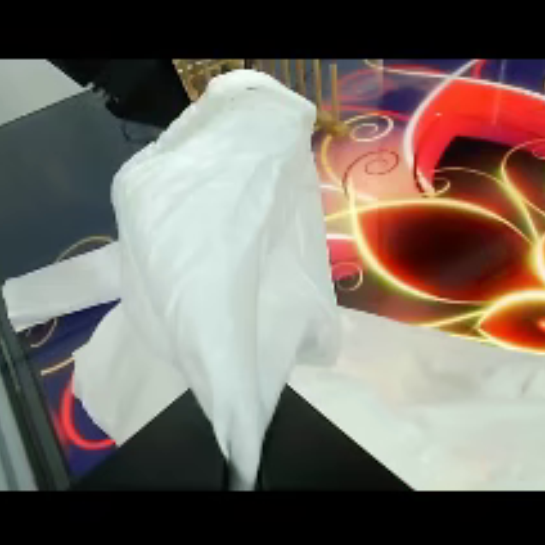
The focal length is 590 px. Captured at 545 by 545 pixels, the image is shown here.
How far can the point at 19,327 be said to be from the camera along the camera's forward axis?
64.8 cm

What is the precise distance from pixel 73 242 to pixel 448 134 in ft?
1.681

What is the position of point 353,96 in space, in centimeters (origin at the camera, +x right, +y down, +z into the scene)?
(12.1, -26.5, 91.6)

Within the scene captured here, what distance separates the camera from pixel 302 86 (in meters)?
0.942

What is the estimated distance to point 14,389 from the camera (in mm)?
590

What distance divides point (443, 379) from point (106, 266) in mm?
402

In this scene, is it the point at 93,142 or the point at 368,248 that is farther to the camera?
the point at 93,142

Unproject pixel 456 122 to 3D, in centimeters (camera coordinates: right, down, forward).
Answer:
(24.7, -20.2, 82.5)

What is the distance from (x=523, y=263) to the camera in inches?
24.60

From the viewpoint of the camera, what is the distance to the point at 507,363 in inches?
20.31

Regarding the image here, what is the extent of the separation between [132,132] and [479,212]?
0.538 metres

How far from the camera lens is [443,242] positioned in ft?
2.175

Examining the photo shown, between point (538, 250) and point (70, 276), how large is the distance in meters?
0.520

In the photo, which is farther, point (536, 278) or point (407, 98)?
point (407, 98)

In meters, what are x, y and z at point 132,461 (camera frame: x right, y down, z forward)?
(-0.036, 0.048, 0.146)

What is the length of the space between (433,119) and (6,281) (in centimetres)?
60.1

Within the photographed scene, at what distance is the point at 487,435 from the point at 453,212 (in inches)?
12.00

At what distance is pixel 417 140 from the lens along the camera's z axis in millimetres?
810

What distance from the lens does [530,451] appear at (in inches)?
18.00

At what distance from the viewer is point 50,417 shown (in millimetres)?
560
